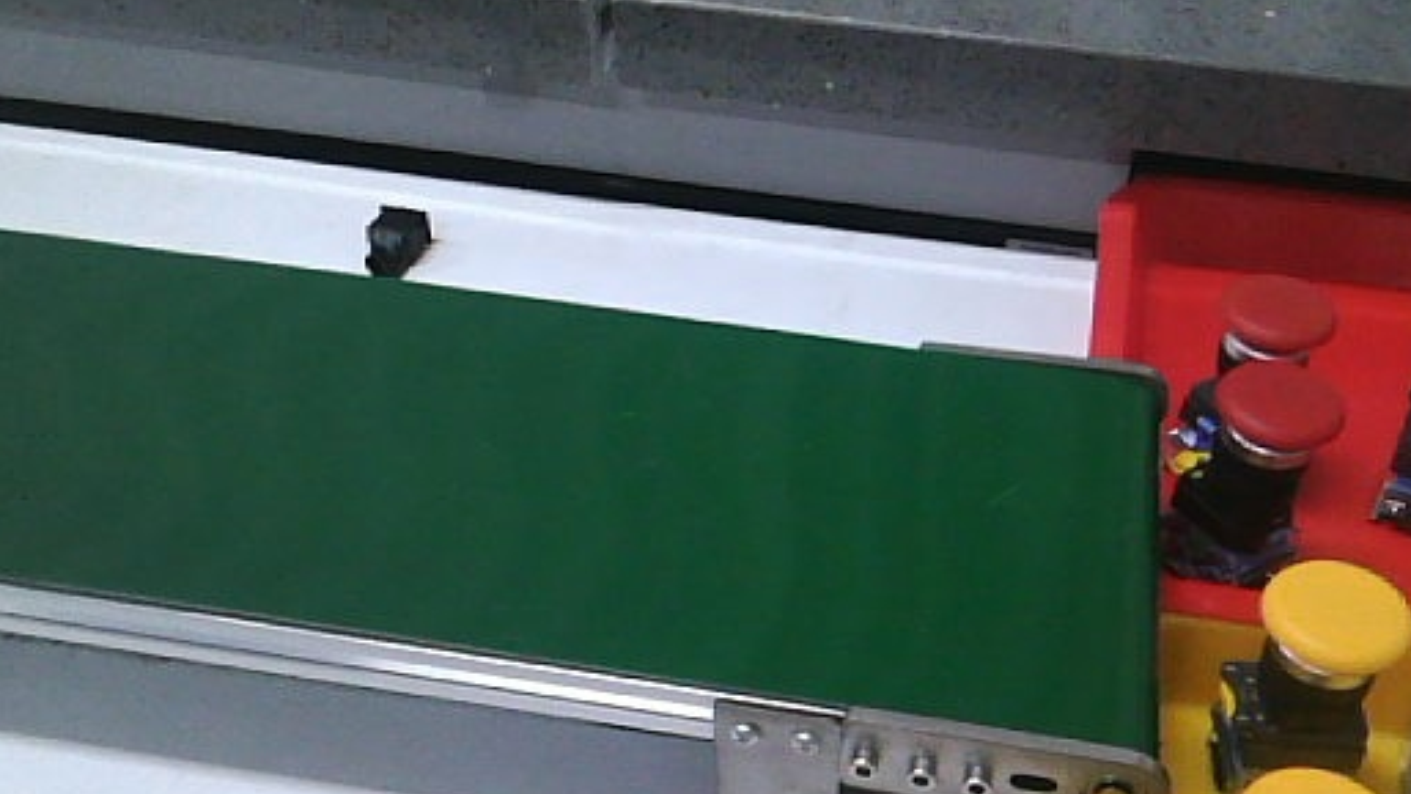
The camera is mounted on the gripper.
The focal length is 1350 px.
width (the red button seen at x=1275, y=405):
4 centimetres.
